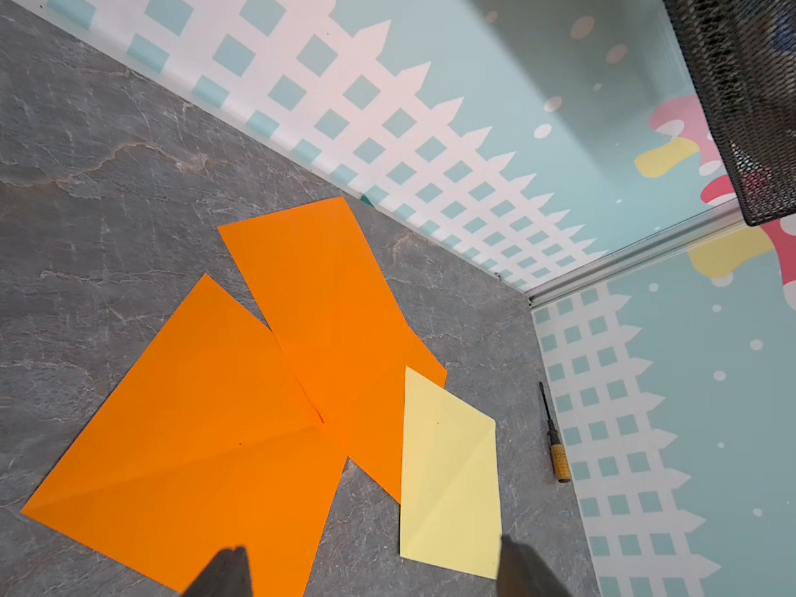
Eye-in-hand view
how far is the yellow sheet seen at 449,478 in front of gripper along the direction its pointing 12.3 inches
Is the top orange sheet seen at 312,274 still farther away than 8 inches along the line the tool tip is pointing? Yes
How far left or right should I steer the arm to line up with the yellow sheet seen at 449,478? Right: 3.7 inches
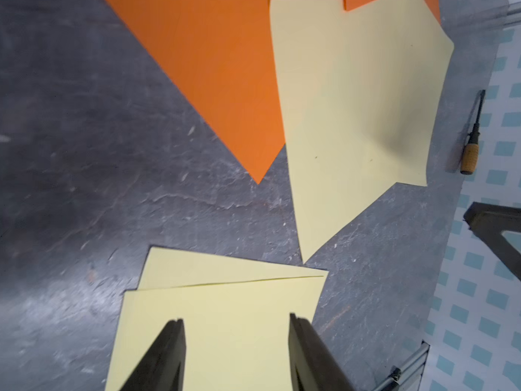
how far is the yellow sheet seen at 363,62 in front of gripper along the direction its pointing 7.6 inches
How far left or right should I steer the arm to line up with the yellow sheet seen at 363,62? Right: 4.7 inches
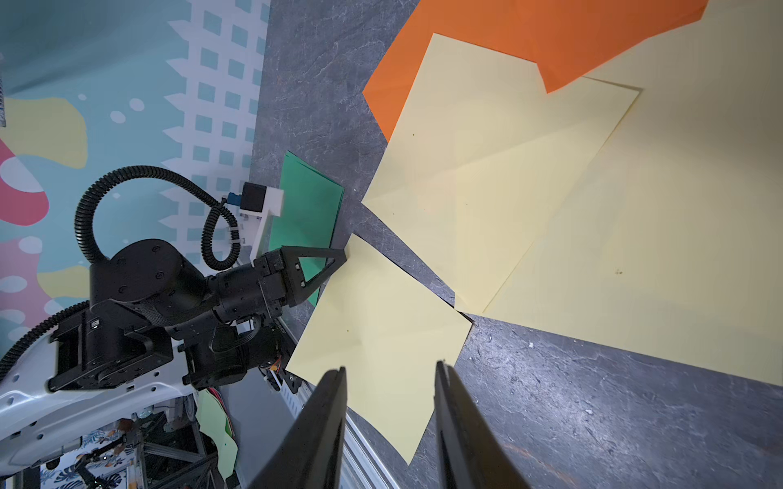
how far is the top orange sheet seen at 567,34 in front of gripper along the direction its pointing 7.3 inches
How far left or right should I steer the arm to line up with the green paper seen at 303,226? Left: 5.7 inches
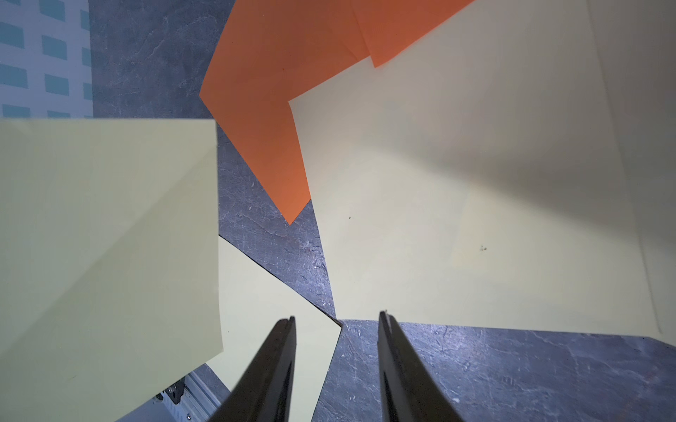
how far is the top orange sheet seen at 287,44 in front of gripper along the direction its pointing 7.3 inches
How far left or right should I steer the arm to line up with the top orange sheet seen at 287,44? Left: 1.7 inches
